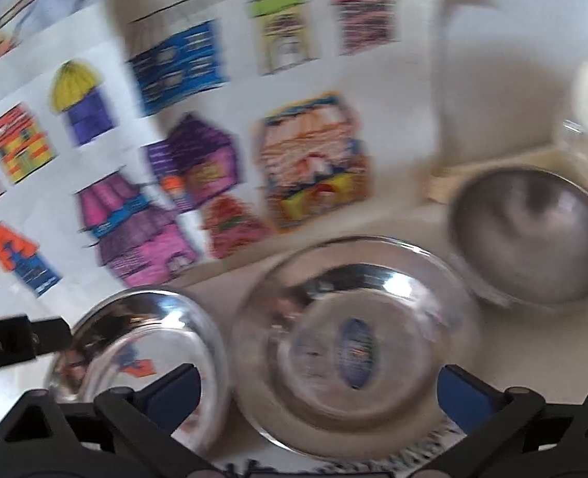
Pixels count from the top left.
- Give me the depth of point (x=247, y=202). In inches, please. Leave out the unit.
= 11.1
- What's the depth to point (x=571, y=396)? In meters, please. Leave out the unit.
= 0.178
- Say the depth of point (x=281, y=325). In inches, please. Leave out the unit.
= 10.5
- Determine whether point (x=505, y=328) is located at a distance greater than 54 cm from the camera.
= No
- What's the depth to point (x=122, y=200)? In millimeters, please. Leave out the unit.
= 253
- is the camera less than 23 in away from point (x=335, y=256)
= Yes
